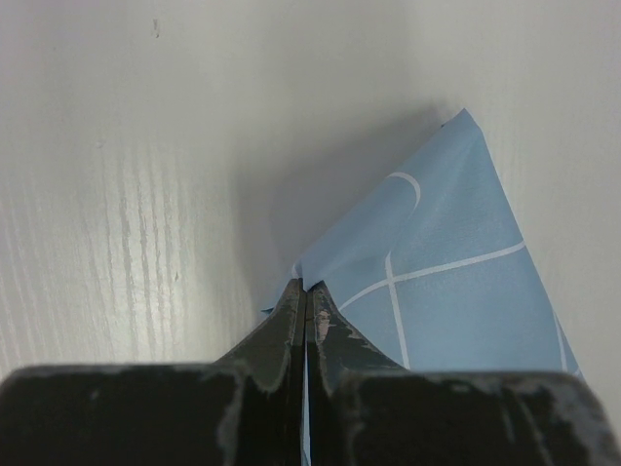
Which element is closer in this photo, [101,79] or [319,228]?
[101,79]

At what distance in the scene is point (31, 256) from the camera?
0.584ft

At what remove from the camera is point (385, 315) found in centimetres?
21.4

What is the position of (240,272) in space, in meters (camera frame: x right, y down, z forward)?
(-0.033, 0.018, 0.197)

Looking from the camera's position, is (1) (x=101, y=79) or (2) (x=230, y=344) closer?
(1) (x=101, y=79)

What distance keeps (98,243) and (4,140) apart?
53 mm

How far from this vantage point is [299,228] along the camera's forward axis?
0.651 feet

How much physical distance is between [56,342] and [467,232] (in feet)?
0.66

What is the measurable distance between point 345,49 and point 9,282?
0.18 meters

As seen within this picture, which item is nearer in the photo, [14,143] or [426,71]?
[14,143]

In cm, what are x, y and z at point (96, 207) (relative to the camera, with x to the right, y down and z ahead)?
(-9.1, -1.1, 17.9)

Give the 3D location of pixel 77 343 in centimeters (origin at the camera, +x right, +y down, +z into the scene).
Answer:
(-10.5, 5.0, 18.9)

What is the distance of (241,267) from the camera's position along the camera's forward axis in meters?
0.20

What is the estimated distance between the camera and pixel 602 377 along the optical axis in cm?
25.6

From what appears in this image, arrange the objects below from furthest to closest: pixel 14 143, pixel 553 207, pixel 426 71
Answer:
pixel 553 207 → pixel 426 71 → pixel 14 143

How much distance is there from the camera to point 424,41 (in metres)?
0.19

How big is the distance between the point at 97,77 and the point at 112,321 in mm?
105

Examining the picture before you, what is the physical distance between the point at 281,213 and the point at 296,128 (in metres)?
0.04

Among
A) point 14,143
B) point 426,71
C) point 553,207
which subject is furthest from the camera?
point 553,207

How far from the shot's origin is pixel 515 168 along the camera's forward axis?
0.699 ft

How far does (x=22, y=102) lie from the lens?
0.543 ft

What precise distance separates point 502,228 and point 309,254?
0.10 m

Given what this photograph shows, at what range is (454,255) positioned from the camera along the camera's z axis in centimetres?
21.3
